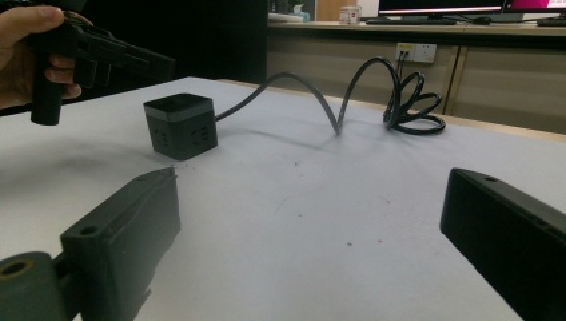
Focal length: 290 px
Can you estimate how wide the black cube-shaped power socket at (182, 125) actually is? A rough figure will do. Around 74 millimetres
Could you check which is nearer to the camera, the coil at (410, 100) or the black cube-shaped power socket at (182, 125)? The black cube-shaped power socket
